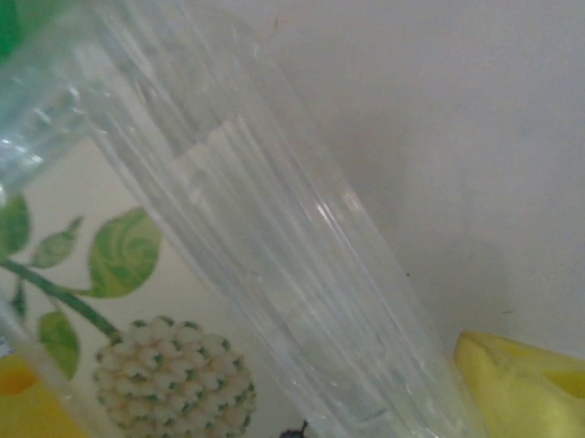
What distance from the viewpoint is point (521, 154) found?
9.1 cm

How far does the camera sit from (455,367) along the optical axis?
9.6 centimetres

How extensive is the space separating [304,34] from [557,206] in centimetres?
8.0

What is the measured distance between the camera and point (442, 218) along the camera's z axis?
9.7cm

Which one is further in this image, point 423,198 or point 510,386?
point 423,198

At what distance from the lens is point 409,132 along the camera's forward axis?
9.5 cm

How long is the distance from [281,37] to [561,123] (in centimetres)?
7.5

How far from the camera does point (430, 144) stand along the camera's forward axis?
94 millimetres

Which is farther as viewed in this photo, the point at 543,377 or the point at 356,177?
the point at 356,177

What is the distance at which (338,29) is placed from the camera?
0.09 meters

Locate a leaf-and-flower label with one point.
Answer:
[174,379]

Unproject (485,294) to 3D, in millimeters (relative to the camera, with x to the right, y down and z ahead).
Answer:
(54, 21, 99)

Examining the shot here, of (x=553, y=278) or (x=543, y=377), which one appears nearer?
(x=543, y=377)

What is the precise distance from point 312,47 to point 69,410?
99 millimetres

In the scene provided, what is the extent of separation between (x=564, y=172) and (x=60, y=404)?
124mm

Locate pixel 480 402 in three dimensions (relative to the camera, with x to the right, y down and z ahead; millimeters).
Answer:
(44, 43, 83)

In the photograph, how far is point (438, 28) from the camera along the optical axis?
0.09 metres

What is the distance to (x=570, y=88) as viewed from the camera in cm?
8.7
